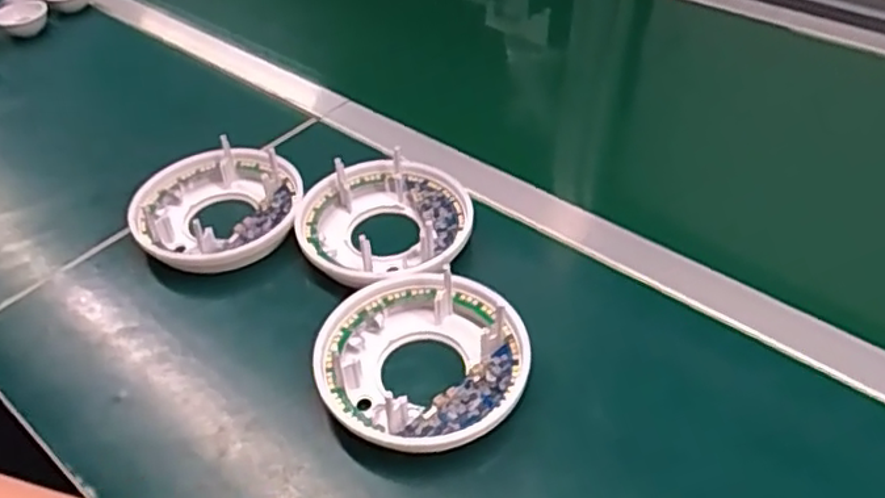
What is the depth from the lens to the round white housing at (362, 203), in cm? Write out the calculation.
Edge pixels: (295, 218), (474, 218)
Real size across the view ≈ 13.6 cm
Size in pixels = 474 - 295 = 179 px
Focal length ≈ 750 px
Depth = focal length * real size / size in pixels = 750 * 13.6 / 179 = 57.0 cm
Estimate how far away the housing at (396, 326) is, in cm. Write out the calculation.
Edge pixels: (311, 360), (531, 360)
Real size across the view ≈ 13.9 cm
Size in pixels = 531 - 311 = 220 px
Depth = focal length * real size / size in pixels = 750 * 13.9 / 220 = 47.4 cm
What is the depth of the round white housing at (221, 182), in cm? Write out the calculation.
Edge pixels: (129, 204), (298, 204)
Real size across the view ≈ 13.5 cm
Size in pixels = 298 - 129 = 169 px
Depth = focal length * real size / size in pixels = 750 * 13.5 / 169 = 59.9 cm
